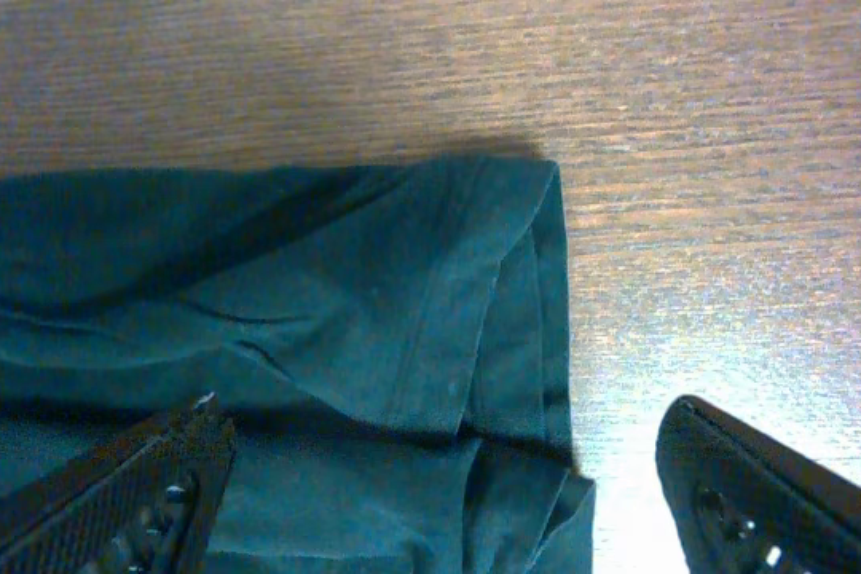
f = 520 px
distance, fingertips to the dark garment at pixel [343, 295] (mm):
90
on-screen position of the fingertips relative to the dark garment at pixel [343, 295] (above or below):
below
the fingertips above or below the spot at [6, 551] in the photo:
above
